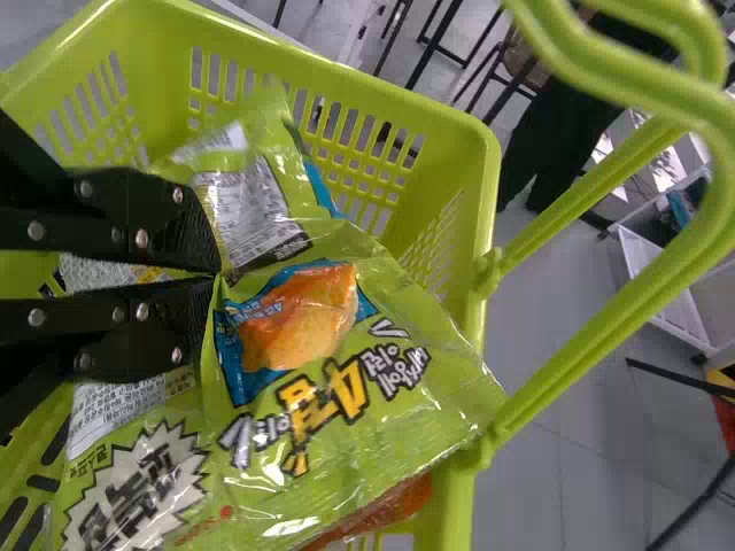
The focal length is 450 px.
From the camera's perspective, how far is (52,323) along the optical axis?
0.101m

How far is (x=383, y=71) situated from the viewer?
2.062 m

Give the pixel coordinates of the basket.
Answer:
(448, 155)

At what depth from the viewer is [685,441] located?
155.9 cm

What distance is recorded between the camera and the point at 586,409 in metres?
1.457

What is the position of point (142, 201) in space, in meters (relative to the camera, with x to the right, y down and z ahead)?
(-0.065, -0.020, 0.128)

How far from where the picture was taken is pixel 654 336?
6.067ft

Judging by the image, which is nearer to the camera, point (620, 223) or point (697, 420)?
point (697, 420)

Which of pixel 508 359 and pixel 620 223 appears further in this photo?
pixel 620 223

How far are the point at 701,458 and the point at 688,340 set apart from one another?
491 mm

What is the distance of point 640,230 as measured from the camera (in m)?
2.287

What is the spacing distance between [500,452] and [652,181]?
230.1 centimetres

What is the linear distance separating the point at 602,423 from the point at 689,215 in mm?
1437

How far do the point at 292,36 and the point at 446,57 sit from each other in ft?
3.134

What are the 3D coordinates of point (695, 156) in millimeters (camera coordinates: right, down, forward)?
(2374, -858, 3297)

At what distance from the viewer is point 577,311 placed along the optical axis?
174.2cm

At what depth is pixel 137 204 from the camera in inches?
5.00

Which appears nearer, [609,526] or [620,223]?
[609,526]

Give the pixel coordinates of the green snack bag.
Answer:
[432,357]

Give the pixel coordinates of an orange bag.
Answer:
(401, 501)
